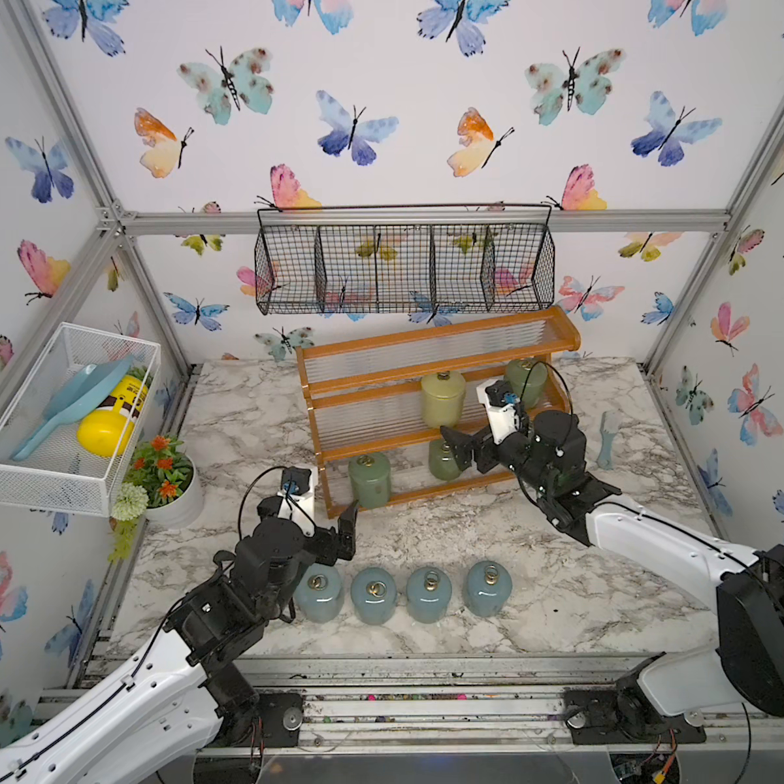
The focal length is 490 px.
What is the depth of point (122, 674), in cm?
48.4
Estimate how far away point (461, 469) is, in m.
0.78
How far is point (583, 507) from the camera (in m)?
0.62
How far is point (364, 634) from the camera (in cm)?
83.8
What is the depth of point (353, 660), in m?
0.83
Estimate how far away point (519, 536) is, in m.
0.95
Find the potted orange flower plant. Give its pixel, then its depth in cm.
(162, 483), 86.8 cm
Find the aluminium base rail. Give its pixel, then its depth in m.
(417, 702), 0.777 m
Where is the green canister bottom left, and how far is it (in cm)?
(371, 472), 92.2 cm
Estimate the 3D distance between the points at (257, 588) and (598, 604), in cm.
62.6
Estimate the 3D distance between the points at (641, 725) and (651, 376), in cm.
86.2
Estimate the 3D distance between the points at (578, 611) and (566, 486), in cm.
32.6
